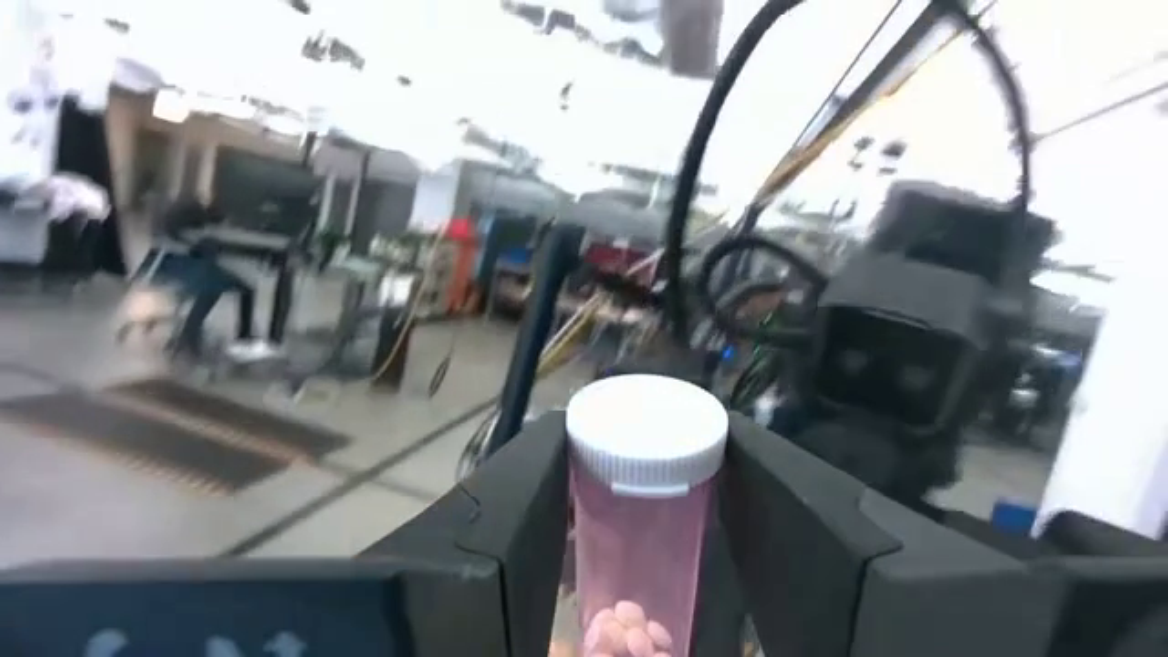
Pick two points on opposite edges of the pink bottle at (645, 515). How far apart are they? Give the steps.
True size ≈ 2.2 cm
Edges: (575, 515), (707, 515)
Apparent size = 707 - 575 = 132 px
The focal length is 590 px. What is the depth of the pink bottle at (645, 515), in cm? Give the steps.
Distance = focal length · true size / apparent size = 590 · 2.2 / 132 = 9.8 cm
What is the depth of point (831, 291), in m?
0.188
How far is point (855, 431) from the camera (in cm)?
19.9
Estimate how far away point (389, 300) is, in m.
4.535
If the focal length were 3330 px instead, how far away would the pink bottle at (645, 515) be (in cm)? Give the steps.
Distance = focal length · true size / apparent size = 3330 · 2.2 / 132 = 55.5 cm
